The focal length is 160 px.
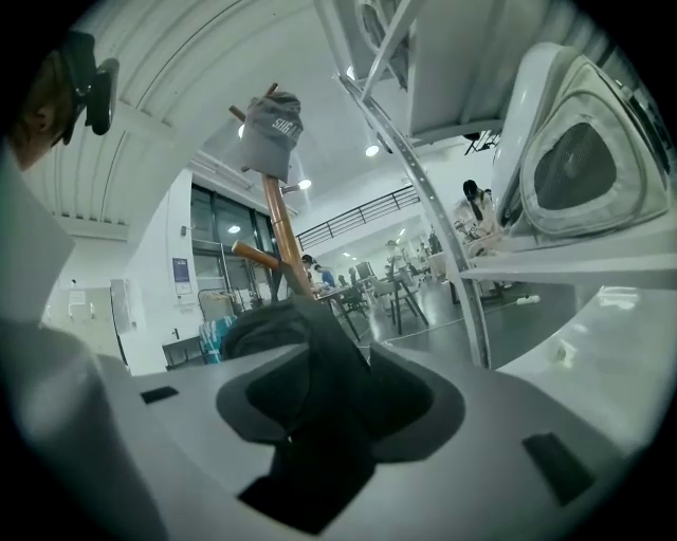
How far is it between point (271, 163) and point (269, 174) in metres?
0.03

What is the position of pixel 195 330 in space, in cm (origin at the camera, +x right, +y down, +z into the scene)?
(-249.8, 111.9, 216.4)

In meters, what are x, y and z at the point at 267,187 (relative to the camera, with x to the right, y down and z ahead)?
(-0.135, -0.156, 0.279)

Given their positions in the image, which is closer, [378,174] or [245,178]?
[245,178]

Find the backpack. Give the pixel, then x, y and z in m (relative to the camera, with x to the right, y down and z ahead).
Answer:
(285, 338), at (-0.070, 0.098, 0.202)

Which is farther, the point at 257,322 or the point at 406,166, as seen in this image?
the point at 406,166

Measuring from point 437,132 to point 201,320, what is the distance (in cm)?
371.9

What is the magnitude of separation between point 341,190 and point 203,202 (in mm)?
4618

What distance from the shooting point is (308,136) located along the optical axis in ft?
12.04

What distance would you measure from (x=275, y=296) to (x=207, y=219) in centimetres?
473.9

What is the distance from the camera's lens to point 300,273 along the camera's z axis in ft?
0.84

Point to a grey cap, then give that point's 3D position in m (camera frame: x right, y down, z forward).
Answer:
(270, 132), at (-0.131, -0.268, 0.247)

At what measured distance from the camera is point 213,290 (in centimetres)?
302.0

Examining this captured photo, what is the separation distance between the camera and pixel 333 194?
588.8cm

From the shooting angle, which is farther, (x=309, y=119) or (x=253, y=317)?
(x=309, y=119)

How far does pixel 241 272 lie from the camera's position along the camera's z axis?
13.169 ft

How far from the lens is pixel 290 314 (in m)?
0.21

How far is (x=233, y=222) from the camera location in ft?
13.83

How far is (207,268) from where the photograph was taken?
3.12 m
